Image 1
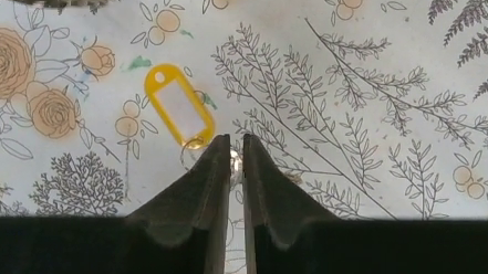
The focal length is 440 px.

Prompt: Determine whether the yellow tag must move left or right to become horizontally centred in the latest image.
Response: right

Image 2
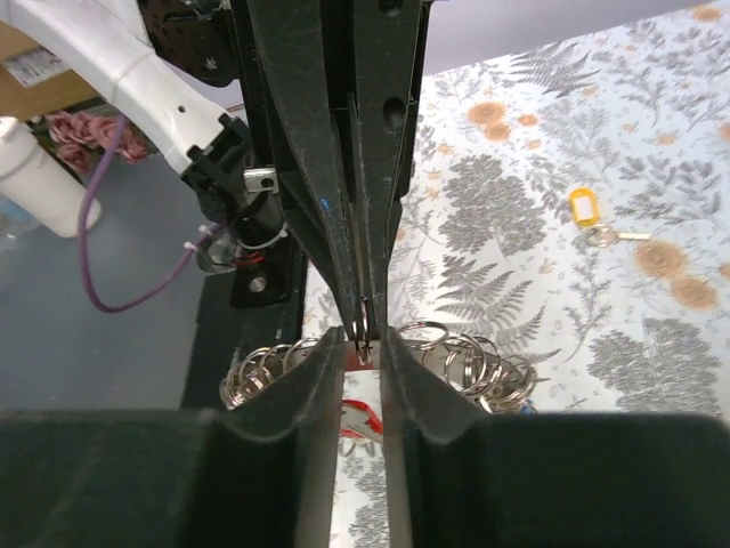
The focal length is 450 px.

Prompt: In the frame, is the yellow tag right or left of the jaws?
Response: right

